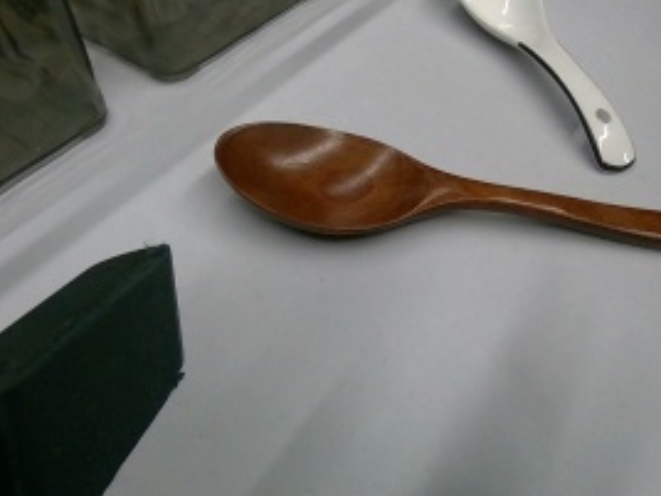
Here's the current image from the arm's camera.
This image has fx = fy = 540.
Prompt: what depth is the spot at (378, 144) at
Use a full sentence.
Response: Relative to the camera, the spot at (378, 144) sits at a depth of 6.8 inches.

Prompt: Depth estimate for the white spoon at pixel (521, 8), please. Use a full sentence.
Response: Measured from the camera, the white spoon at pixel (521, 8) is 9.0 inches away.

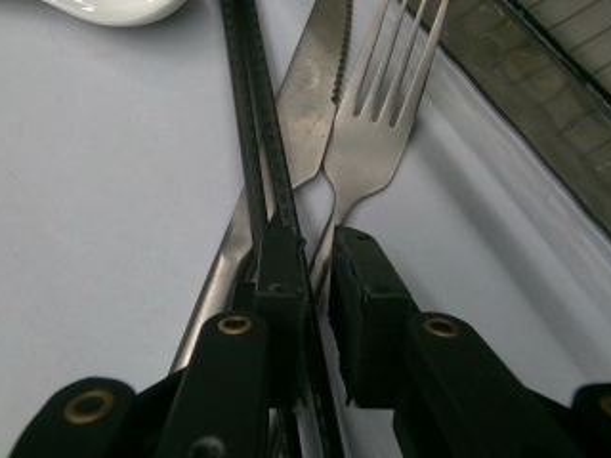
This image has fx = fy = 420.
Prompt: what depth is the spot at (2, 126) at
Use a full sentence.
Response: Relative to the camera, the spot at (2, 126) sits at a depth of 5.3 inches.

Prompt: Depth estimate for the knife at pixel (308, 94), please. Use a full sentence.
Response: Measured from the camera, the knife at pixel (308, 94) is 5.3 inches away.

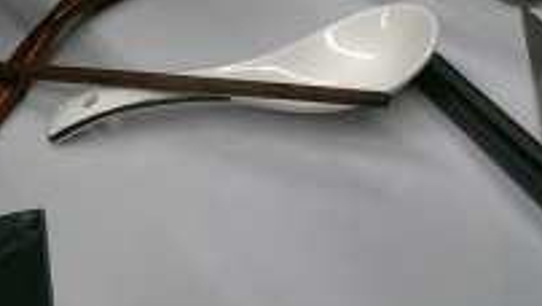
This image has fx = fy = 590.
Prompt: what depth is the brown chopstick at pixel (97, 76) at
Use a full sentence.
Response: Relative to the camera, the brown chopstick at pixel (97, 76) sits at a depth of 8.1 inches.

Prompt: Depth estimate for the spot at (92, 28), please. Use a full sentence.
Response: Measured from the camera, the spot at (92, 28) is 9.9 inches away.

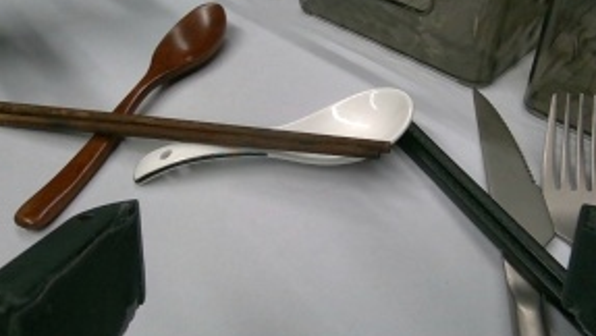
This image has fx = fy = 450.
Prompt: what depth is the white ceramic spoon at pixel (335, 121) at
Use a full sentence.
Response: Relative to the camera, the white ceramic spoon at pixel (335, 121) sits at a depth of 8.4 inches.

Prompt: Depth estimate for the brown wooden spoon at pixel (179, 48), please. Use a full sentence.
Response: Measured from the camera, the brown wooden spoon at pixel (179, 48) is 10.9 inches away.

